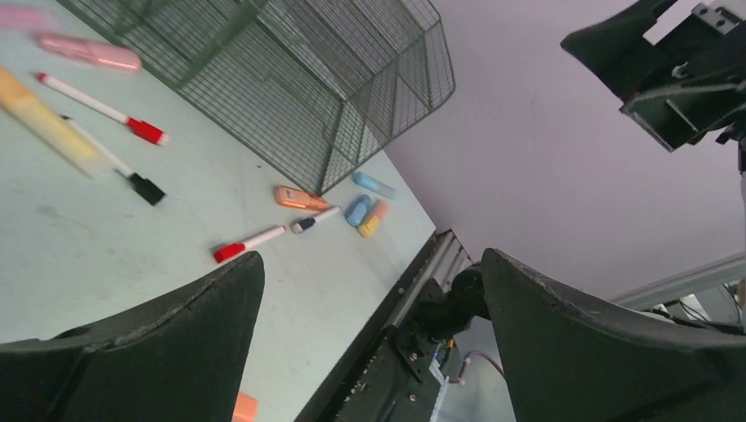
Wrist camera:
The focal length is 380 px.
Distance from the fingertips to the orange highlighter at pixel (294, 198): 0.365 m.
Distance from the fingertips to the red-capped marker at pixel (143, 129): 0.343 m.
